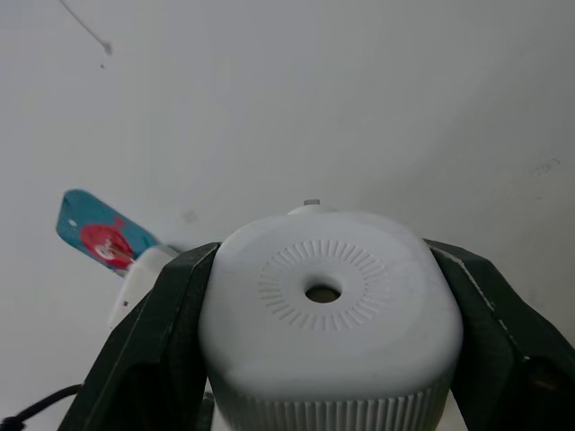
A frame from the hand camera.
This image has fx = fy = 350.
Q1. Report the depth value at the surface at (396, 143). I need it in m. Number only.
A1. 0.16

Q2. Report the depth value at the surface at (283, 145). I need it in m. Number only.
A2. 0.18

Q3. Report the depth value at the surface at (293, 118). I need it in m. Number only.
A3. 0.17

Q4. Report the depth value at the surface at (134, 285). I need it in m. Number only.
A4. 0.24

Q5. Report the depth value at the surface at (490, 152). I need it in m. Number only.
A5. 0.15

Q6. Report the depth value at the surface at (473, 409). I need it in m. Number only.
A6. 0.07

